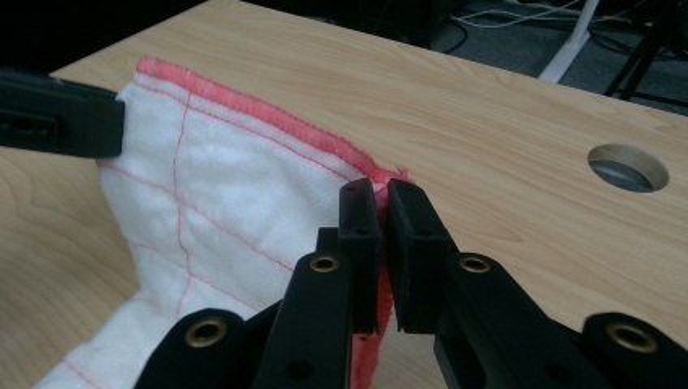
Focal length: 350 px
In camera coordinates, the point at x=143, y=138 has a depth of 12.9 centimeters.
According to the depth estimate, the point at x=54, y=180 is 28.5 centimeters from the camera.
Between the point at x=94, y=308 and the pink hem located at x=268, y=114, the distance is 18.1 centimeters.
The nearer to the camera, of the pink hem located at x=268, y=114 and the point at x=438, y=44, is the pink hem located at x=268, y=114.
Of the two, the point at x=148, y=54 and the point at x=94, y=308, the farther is the point at x=148, y=54.
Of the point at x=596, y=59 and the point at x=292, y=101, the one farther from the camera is the point at x=596, y=59.
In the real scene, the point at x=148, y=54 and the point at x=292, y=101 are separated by 22.4 centimeters, point to point.
